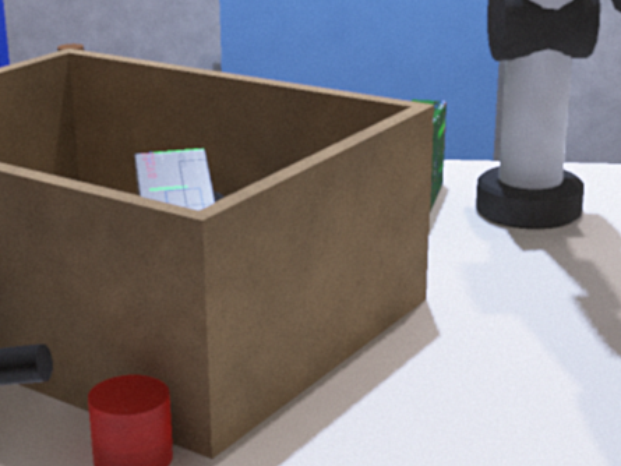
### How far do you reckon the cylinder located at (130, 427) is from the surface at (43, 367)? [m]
0.10

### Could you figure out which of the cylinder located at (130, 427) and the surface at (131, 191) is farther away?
surface at (131, 191)

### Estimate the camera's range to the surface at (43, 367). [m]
0.67

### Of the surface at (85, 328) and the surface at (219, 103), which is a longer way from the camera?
surface at (219, 103)

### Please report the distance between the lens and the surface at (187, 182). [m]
0.90

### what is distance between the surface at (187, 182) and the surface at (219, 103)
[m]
0.18

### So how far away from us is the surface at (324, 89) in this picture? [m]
1.00

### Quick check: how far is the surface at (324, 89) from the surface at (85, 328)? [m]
0.31

